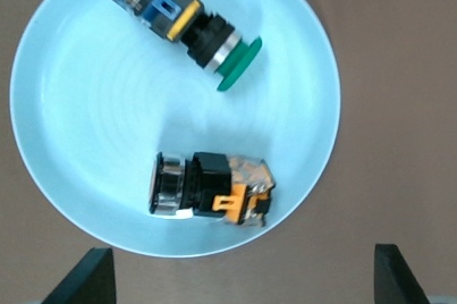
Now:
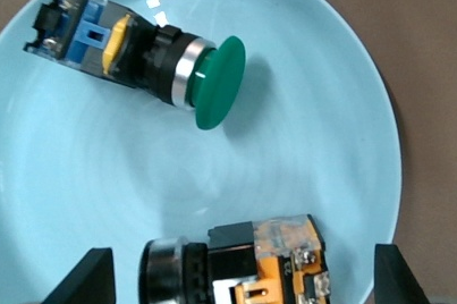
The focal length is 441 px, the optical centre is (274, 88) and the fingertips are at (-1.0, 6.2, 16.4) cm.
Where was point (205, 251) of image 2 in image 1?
[199, 169]
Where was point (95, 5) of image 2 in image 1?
out of view
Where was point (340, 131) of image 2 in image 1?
[300, 113]
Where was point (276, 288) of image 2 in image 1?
[238, 202]
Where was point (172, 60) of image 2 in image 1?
[216, 44]
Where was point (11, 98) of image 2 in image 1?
[68, 15]
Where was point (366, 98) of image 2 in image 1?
[325, 99]
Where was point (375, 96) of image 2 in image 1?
[331, 101]
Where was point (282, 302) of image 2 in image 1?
[239, 211]
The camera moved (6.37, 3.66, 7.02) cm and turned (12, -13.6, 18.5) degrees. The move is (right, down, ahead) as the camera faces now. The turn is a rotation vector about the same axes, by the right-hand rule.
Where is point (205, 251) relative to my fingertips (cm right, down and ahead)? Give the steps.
Same point in image 1: (199, 169)
Lens distortion: small
With the camera's turn undone = (199, 169) rotated by (-12, 13.6, -18.5) degrees = (348, 272)
Disparity in x = 348 − 205 = 143 px
Pixels from centre = 348 − 274 = 74 px
Depth = (focal length × move right − pixels from centre × move ahead) ÷ disparity = (441 × 6.37 − 74 × 7.02) ÷ 143 = (2809.17 − 519.48) ÷ 143 = 2289.69 ÷ 143 = 16.0 cm
Right of the camera = (x − centre x) × depth ÷ focal length = (205 − 274) × 16.0 ÷ 441 = -2.5 cm
Down from the camera = (y − centre y) × depth ÷ focal length = (251 − 88) × 16.0 ÷ 441 = 5.9 cm
Offset = (right, down, depth) − fingertips = (-2.5, 5.9, 16.0) − (-1.0, 6.2, 16.4) = (-1.5, -0.3, -0.4) cm
Between the fingers? yes
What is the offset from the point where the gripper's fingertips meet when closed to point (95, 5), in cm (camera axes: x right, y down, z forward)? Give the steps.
Same point in image 1: out of view, so can't triangulate
Depth by eye ≈ 16.7 cm
Right of the camera = (x − centre x) × depth ÷ focal length = (95 − 274) × 16.7 ÷ 441 = -6.8 cm
Down from the camera = (y − centre y) × depth ÷ focal length = (5 − 88) × 16.7 ÷ 441 = -3.1 cm
Offset = (right, down, depth) − fingertips = (-6.8, -3.1, 16.7) − (-1.0, 6.2, 16.4) = (-5.8, -9.3, 0.3) cm
Between the fingers? no
